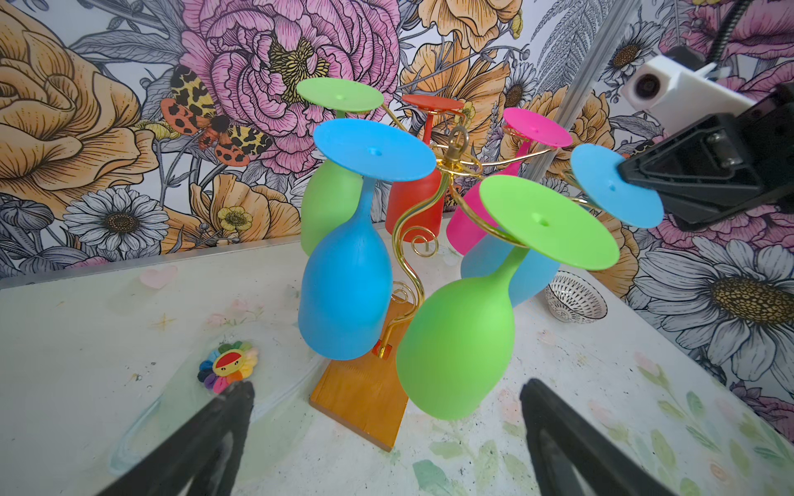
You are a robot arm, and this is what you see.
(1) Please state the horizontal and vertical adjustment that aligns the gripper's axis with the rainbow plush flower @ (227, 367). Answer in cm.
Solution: left by 20.8, then down by 22.2
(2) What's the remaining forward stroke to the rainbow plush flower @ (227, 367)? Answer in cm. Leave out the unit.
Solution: 20.2
